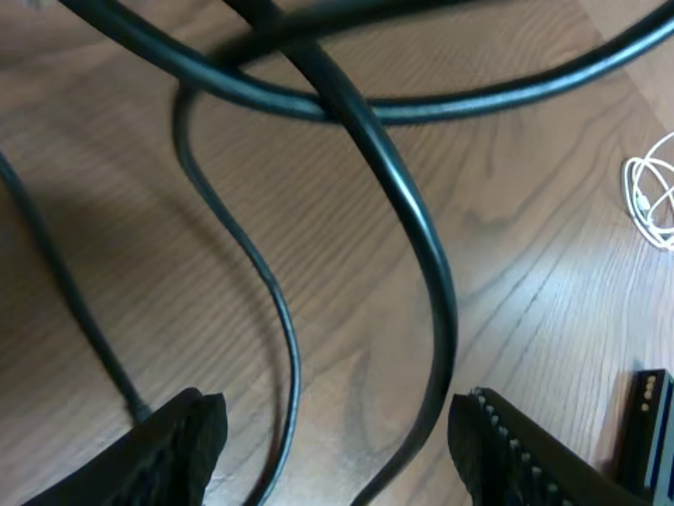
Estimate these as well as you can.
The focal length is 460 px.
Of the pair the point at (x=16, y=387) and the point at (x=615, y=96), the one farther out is the point at (x=615, y=96).
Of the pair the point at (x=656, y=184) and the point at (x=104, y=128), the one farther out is the point at (x=656, y=184).
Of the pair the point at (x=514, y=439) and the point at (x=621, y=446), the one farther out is the point at (x=621, y=446).
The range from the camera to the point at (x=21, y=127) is 179 mm.
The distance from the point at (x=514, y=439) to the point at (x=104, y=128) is 197 mm.
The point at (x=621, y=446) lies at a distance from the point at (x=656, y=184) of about 309 mm.
